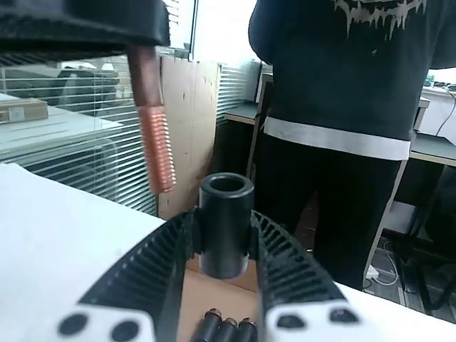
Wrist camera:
the black sleeve seen at column 226, row 224 real-world length	4.6 cm
the black sleeve seen at column 226, row 224 measured width	2.2 cm
measured depth of the black sleeve seen at column 226, row 224	12.8 cm
